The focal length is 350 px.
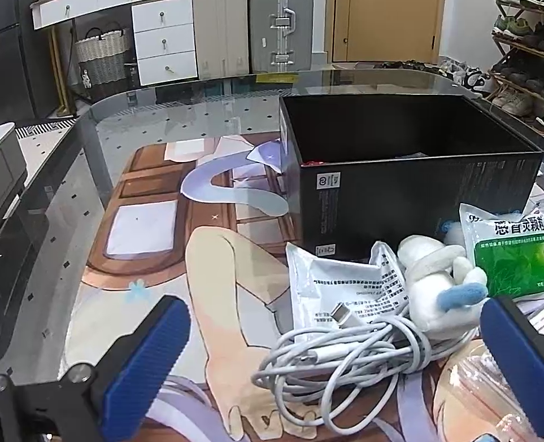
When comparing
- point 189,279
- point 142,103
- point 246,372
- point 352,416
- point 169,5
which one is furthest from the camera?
point 169,5

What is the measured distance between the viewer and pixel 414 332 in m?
0.15

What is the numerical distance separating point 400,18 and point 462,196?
253.4cm

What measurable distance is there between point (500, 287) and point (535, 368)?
0.13 metres

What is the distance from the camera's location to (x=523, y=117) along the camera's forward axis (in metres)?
1.47

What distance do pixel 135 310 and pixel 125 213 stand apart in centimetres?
10.8

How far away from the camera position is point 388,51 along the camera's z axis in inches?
89.34

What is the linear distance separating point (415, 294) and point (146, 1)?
6.418 ft

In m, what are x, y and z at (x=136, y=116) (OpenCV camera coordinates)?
(-0.250, -0.181, 0.575)

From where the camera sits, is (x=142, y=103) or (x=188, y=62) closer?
(x=142, y=103)

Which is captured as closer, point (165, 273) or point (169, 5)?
point (165, 273)

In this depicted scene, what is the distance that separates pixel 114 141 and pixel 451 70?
1989 mm

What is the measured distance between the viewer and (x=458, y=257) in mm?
159

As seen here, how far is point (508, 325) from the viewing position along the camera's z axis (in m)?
0.08

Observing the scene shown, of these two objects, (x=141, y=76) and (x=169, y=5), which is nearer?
(x=169, y=5)

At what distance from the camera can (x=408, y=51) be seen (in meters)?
2.28

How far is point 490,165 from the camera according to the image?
18.7 cm

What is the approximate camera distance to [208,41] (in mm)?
1694

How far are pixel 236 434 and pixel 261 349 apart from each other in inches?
1.99

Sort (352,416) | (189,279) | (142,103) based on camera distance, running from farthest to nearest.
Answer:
(142,103), (189,279), (352,416)

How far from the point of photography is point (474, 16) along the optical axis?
179.4 cm

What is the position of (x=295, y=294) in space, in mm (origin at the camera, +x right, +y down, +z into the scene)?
(11, 39, 181)

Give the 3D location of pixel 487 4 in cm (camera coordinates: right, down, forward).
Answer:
(135.8, -143.5, 162.8)
